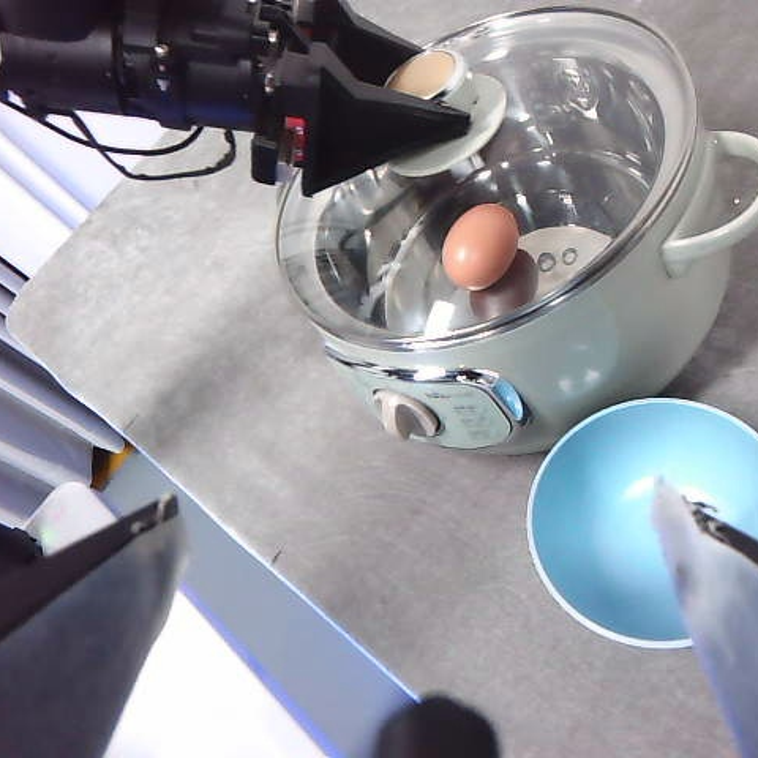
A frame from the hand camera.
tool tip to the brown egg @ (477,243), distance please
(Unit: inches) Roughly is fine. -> 12 inches
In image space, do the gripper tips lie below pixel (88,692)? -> no
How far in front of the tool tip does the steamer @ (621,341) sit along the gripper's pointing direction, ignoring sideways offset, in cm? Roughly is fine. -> 21 centimetres
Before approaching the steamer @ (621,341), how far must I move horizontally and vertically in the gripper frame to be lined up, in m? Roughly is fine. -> right 0.10 metres; down 0.04 metres
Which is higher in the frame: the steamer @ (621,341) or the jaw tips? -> the steamer @ (621,341)
